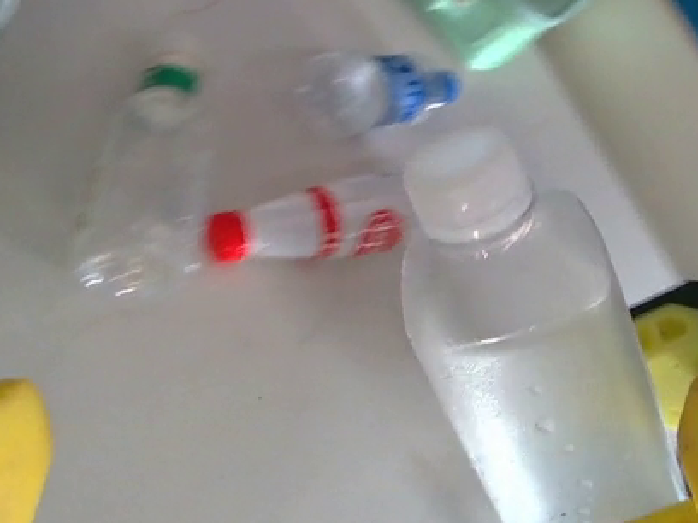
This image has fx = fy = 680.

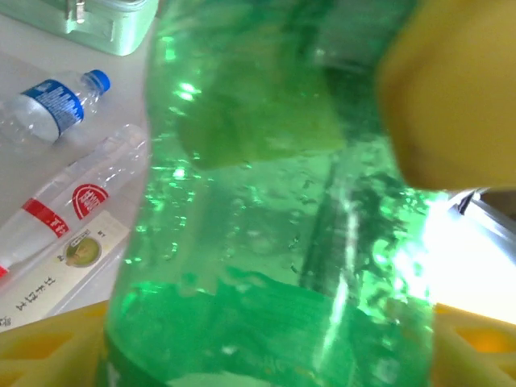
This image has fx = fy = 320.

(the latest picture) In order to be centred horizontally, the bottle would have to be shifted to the right.
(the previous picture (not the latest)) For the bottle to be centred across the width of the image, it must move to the left.
